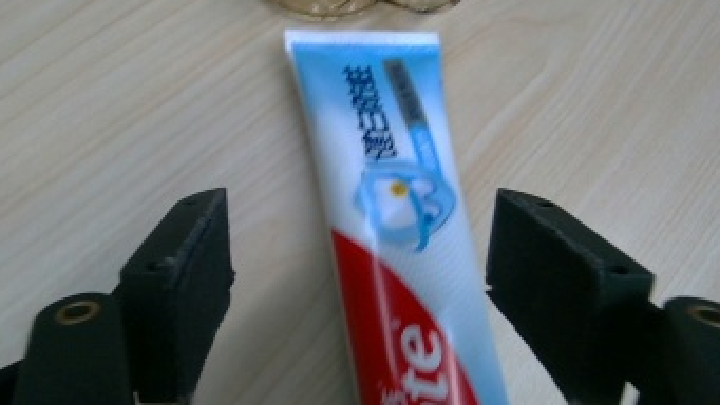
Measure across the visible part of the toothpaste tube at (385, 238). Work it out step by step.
Actual size: about 4.0 cm
Endpoints: (333, 249), (466, 223)
Size in the image = sqrt((466 - 333)^2 + (249 - 223)^2) = 136 px
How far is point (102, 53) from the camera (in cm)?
16.9
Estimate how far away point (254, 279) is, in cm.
14.5
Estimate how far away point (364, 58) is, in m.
0.164
